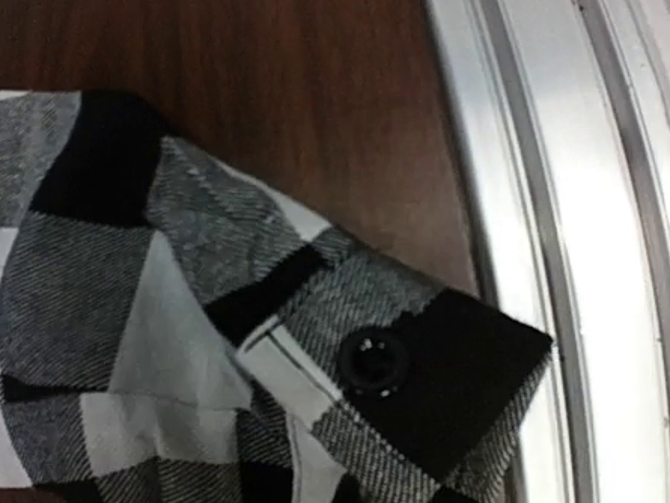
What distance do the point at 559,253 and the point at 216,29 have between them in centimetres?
10.3

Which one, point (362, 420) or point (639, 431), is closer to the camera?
point (362, 420)

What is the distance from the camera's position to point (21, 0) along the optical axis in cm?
13.1

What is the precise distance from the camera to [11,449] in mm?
110

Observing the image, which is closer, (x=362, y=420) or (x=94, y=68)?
(x=362, y=420)

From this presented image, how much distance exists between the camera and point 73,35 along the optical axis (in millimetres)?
127

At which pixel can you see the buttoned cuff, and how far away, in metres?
(375, 360), 0.083 metres

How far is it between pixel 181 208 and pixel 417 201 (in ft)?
0.174

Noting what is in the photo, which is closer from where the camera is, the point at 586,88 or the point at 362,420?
the point at 362,420

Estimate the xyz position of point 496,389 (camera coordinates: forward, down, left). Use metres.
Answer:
(0.081, 0.023, -0.027)

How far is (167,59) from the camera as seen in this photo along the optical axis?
0.405ft

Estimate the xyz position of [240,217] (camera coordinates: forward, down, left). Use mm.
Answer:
(101, -7, 19)

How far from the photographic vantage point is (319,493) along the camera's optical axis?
0.315 feet

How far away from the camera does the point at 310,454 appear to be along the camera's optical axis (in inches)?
3.83

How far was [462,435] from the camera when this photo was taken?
0.252 ft

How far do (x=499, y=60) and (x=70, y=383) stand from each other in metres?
0.131

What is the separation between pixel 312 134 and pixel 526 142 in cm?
5.1

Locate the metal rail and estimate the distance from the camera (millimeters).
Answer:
(580,157), 111 millimeters

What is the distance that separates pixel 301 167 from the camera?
0.117 metres
